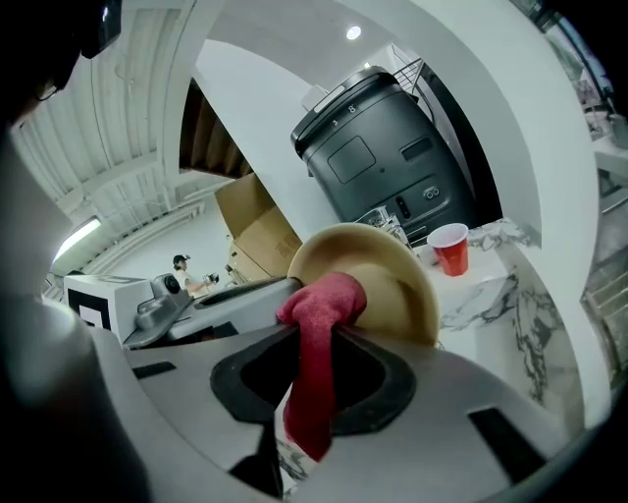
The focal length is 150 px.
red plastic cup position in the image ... (450, 247)
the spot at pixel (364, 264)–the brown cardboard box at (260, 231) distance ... 824 mm.
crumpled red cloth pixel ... (318, 299)
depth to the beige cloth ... Not visible.
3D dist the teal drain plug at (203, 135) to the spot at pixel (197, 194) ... Not in the image.
